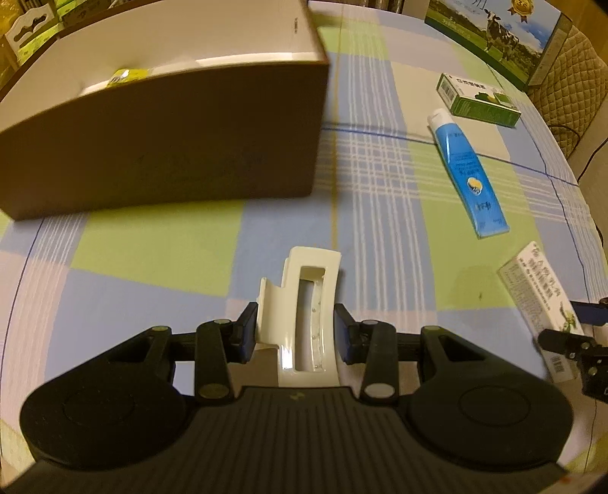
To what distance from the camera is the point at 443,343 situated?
0.276ft

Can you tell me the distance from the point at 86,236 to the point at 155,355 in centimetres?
19.7

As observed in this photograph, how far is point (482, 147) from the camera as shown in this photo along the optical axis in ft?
0.881

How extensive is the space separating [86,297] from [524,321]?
1.193 feet

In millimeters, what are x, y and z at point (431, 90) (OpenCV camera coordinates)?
(179, -201, 312)

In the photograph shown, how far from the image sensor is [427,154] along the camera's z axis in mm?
255

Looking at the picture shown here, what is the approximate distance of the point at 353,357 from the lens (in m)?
0.101

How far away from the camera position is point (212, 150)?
0.169 metres

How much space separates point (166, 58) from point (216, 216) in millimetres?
280

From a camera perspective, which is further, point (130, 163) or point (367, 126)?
point (367, 126)

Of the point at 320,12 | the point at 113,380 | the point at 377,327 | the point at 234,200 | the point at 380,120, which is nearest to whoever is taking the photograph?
the point at 113,380

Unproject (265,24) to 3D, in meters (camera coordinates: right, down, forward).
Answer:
(-0.041, -0.275, 0.283)

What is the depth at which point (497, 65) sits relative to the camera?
37.0cm

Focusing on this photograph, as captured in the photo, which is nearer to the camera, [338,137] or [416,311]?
[416,311]

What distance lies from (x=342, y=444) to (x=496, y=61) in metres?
0.632

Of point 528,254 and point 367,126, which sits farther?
point 367,126

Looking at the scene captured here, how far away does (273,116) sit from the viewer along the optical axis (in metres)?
0.149

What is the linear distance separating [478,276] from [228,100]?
220 millimetres

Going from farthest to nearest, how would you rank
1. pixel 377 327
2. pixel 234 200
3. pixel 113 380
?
pixel 234 200 → pixel 377 327 → pixel 113 380

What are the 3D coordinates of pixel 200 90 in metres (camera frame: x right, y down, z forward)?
(-0.050, -0.078, 0.126)

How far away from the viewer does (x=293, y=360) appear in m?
0.134

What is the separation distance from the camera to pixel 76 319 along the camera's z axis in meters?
0.167

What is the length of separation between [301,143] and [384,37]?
391 millimetres
